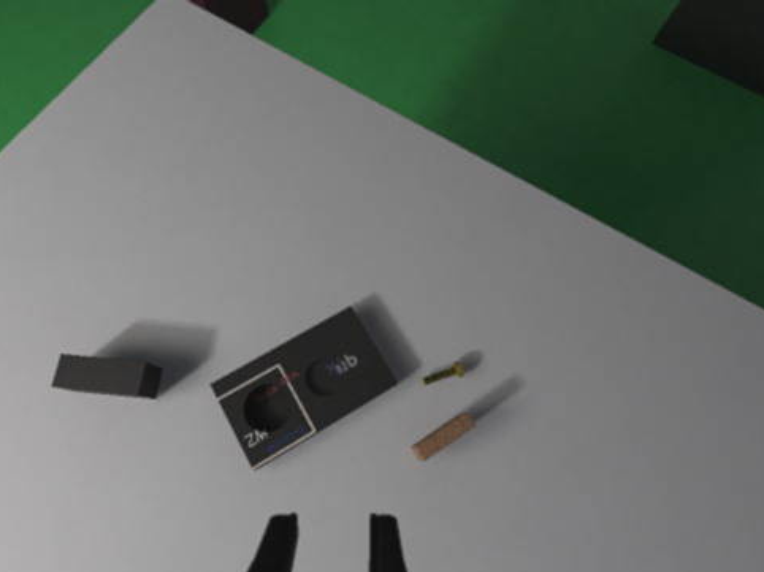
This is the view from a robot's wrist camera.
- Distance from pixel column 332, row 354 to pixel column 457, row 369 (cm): 12 cm
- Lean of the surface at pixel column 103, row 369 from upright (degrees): 90°
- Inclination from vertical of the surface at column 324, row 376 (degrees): 90°
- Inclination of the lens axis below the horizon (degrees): 70°
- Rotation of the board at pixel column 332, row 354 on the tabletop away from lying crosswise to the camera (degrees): 31°
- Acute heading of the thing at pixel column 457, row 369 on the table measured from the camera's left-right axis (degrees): 20°
